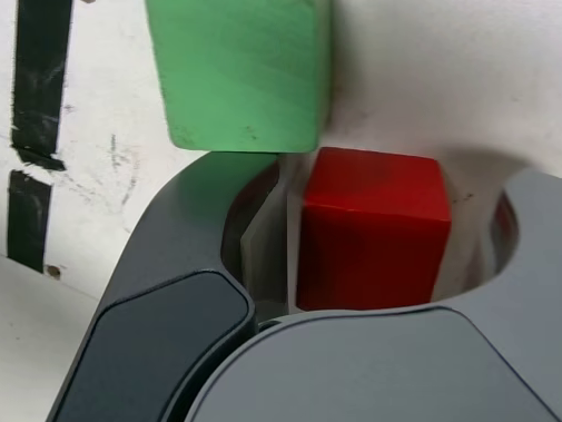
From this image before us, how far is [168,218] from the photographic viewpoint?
0.288ft

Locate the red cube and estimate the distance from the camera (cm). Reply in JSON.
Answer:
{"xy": [368, 224], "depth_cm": 11.0}

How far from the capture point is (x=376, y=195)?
0.380ft

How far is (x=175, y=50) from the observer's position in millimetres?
96

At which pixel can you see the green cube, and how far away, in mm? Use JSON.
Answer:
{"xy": [240, 62], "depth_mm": 95}

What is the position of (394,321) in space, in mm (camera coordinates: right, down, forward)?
(16, 16, 63)

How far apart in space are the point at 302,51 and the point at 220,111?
24 mm

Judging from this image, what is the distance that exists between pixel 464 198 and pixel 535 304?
86mm

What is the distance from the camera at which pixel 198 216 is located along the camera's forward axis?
0.087 m

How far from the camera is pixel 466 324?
6.2 centimetres

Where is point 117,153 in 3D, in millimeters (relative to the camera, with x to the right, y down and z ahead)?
(-62, -22, 163)

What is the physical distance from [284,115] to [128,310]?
55mm

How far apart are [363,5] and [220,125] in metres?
0.055

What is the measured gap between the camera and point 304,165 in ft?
0.479

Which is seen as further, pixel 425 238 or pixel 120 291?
pixel 425 238

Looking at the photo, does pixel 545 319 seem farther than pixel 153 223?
No

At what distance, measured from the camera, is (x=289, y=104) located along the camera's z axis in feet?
0.323

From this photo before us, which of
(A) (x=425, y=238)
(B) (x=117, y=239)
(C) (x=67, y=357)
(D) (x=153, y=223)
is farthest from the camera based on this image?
(C) (x=67, y=357)

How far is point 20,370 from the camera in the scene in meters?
0.258
